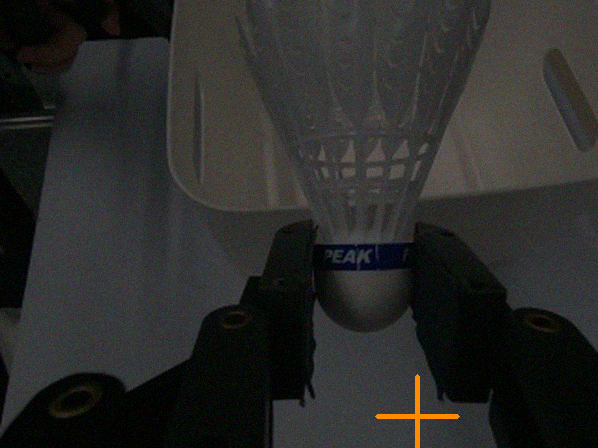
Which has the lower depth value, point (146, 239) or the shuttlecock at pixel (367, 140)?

the shuttlecock at pixel (367, 140)

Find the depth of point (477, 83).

about 358 millimetres

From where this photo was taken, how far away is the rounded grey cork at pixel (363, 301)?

about 93 millimetres

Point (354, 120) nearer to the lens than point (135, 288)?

yes

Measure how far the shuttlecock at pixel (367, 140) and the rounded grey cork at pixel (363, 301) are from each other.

about 36 millimetres

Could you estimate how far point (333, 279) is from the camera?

about 94 millimetres

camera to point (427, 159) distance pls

about 89 millimetres

